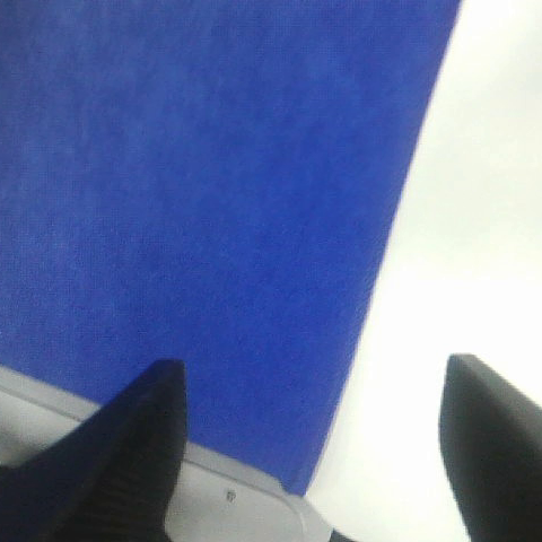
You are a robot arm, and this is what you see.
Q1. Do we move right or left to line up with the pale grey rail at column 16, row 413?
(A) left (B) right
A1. (A) left

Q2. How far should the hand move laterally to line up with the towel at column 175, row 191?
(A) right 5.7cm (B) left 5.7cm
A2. (B) left 5.7cm

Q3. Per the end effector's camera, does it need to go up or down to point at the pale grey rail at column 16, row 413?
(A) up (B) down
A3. (B) down

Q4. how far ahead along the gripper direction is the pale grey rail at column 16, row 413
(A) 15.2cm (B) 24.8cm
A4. (A) 15.2cm

